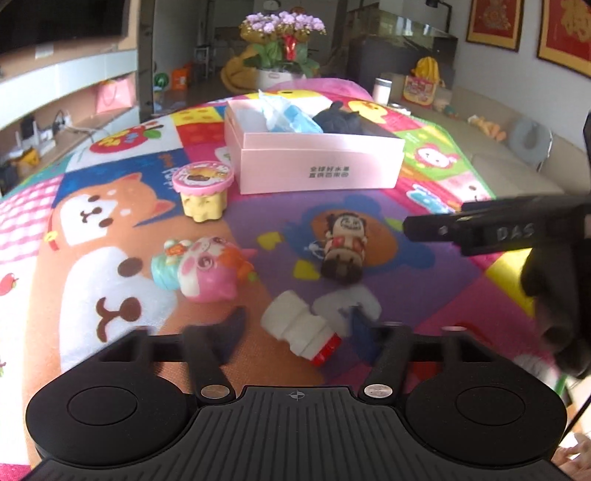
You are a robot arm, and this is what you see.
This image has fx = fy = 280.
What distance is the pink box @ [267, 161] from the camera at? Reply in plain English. Along the camera's viewing axis, the pink box @ [267, 161] is 27.0 centimeters out.
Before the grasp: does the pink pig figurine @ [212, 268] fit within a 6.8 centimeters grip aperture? yes
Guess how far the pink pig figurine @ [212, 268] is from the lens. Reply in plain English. The pink pig figurine @ [212, 268] lies at roughly 15.8 centimeters from the camera.
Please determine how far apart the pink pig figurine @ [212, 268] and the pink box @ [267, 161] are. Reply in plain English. From the pink pig figurine @ [212, 268] to the pink box @ [267, 161] it is 15.0 centimeters.
